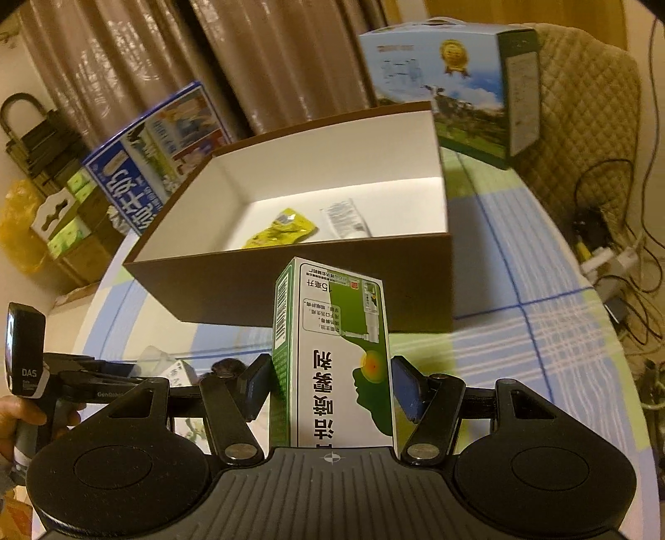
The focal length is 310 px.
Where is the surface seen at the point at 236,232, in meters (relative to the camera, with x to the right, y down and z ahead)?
(-0.149, -0.087, 0.468)

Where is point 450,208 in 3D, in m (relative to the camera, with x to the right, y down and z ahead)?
(0.147, -0.098, 0.359)

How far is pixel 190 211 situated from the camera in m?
0.401

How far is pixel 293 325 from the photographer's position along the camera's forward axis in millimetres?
119

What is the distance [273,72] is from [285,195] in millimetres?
1099

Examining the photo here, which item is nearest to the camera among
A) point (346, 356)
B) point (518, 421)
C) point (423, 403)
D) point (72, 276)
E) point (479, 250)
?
point (518, 421)

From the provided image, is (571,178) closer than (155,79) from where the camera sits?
Yes

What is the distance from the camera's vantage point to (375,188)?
0.425 m

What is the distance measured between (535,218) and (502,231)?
5.2 centimetres

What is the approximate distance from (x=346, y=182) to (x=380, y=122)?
0.114 meters

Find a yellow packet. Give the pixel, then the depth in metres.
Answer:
[283, 233], 0.404 metres

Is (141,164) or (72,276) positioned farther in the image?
(72,276)

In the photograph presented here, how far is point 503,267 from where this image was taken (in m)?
0.285

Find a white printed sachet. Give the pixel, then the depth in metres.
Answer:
[345,218], 0.386 metres

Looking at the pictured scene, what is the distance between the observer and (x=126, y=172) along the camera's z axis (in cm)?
47.8

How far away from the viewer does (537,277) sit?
0.865ft

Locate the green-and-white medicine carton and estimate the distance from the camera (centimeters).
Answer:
[332, 352], 12.1 centimeters

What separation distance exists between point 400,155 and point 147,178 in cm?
47.4

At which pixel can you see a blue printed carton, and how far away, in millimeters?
(154, 158), 491 millimeters

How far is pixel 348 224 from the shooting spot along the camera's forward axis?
370mm

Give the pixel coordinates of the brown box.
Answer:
(228, 290)

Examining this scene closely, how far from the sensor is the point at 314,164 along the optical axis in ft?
1.398
